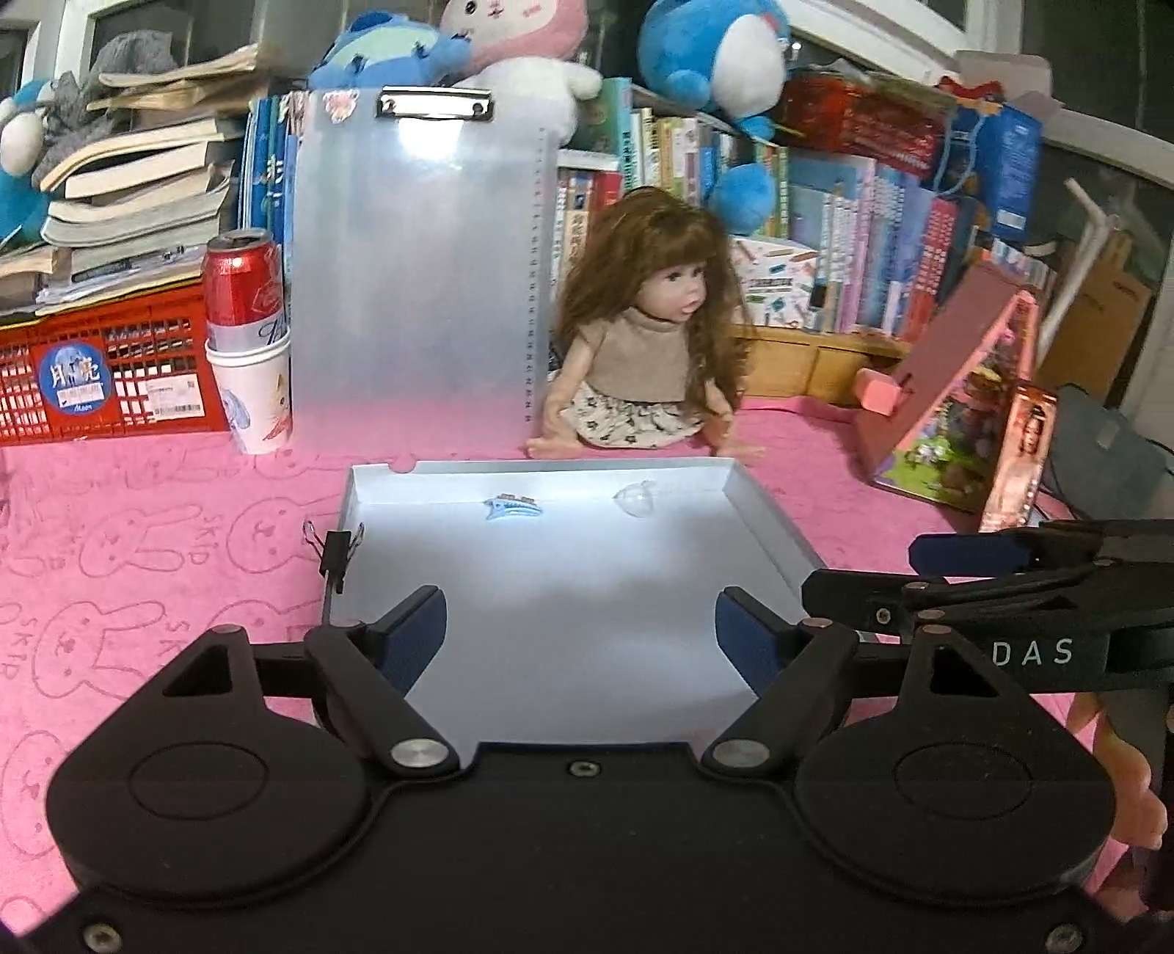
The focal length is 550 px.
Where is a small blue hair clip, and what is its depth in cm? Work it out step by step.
Pixel: (512, 507)
Endpoints: (488, 507), (536, 503)
Apparent size = sqrt((536 - 488)**2 + (507 - 503)**2) = 48 px
Actual size ~ 3.5 cm
Distance from the camera = focal length * actual size / apparent size = 550 * 3.5 / 48 = 40.1 cm
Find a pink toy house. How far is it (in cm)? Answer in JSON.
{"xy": [962, 397], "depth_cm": 44.9}
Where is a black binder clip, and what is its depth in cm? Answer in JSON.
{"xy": [336, 552], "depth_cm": 28.9}
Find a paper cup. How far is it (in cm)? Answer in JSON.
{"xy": [254, 398], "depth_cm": 38.9}
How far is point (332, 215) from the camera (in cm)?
39.2
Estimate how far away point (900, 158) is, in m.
0.55
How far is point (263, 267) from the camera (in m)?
0.34
